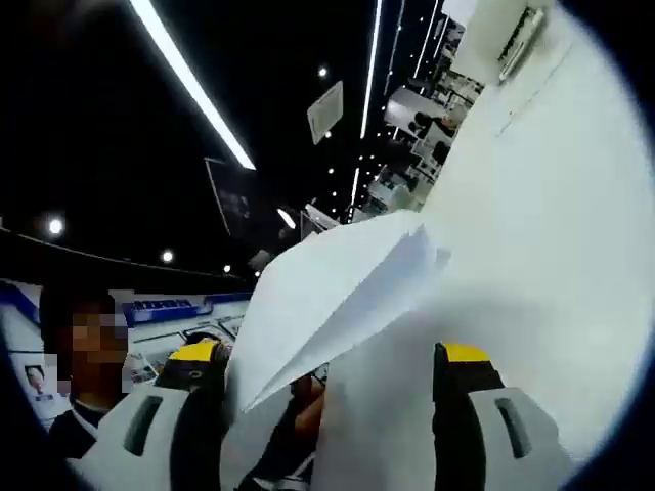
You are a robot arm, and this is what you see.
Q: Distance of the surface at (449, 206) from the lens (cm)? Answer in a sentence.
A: The estimated depth of the surface at (449, 206) from the camera is 38.4 cm.
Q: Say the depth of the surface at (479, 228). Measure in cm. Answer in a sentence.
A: From the lens, the surface at (479, 228) is about 20.7 cm away.
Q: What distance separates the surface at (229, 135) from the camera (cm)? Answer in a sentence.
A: In this image, the depth of the surface at (229, 135) is roughly 182.5 cm.
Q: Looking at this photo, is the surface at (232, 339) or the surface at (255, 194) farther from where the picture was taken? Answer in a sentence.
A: Looking at the surface at (232, 339) and the surface at (255, 194), the one further back is the surface at (232, 339).
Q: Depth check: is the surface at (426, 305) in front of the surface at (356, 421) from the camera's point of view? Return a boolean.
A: False
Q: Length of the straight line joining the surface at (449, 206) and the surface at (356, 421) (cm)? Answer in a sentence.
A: From the surface at (449, 206) to the surface at (356, 421) it is 40.7 cm.
